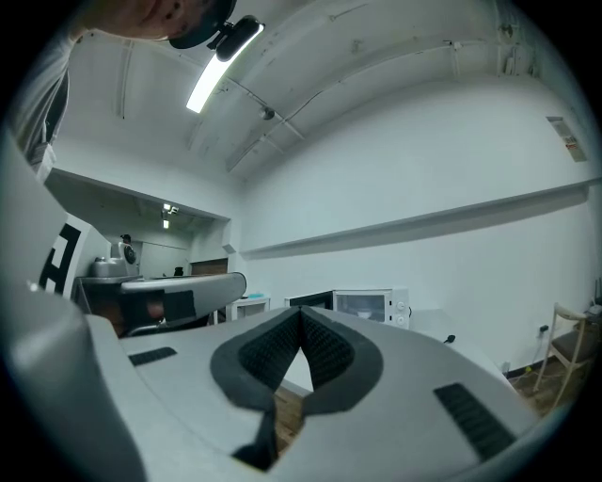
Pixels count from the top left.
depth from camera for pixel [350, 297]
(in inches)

28.1 in

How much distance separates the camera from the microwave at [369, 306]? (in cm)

65.7 cm

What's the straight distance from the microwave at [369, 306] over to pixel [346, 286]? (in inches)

22.9 in

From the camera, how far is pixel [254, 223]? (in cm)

215.6 cm

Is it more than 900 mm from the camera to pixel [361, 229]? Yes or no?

yes

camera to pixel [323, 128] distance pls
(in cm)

153.6 cm

